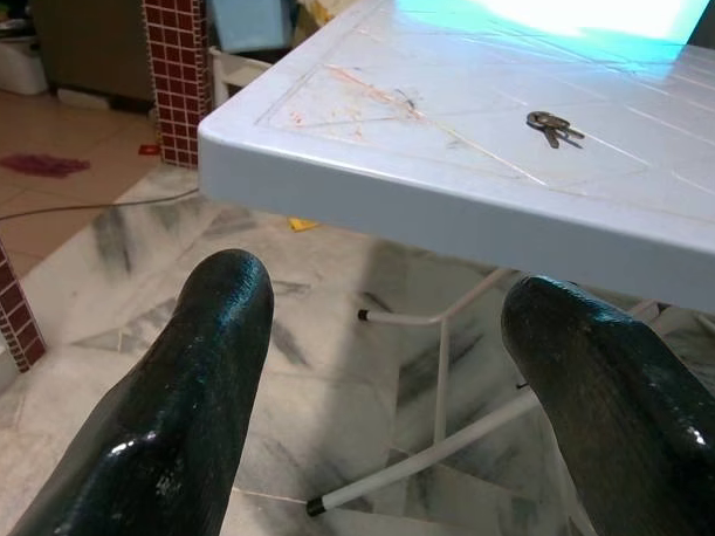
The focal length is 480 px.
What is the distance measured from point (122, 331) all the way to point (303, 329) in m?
0.397

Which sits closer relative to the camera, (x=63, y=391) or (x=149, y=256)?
(x=63, y=391)

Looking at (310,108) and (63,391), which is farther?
(63,391)

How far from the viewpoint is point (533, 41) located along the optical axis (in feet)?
1.989

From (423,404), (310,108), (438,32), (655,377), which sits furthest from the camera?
(423,404)

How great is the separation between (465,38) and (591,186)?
0.362 metres

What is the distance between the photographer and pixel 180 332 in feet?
0.236

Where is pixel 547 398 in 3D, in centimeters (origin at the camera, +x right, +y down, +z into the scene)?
(3.6, 2.5, 8.8)

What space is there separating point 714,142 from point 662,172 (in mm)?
113

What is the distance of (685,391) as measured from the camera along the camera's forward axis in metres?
0.061

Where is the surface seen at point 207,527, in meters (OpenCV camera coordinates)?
(-0.021, 0.037, 0.068)

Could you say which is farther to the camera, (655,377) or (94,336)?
(94,336)

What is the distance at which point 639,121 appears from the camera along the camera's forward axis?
0.402 m

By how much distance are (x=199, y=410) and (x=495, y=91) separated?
1.347ft

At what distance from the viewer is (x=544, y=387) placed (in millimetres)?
89

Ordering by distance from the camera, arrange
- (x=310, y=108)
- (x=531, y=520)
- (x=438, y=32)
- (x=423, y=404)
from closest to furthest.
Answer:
1. (x=310, y=108)
2. (x=438, y=32)
3. (x=531, y=520)
4. (x=423, y=404)

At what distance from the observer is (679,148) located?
0.364 metres

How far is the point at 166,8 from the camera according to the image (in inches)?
52.69

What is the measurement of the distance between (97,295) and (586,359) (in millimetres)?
1228

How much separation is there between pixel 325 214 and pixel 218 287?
0.659 feet

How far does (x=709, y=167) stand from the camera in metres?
0.340

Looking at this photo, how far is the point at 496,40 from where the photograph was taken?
583 millimetres

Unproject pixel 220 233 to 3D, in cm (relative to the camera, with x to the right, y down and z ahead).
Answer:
(-39.1, -9.8, 136.1)
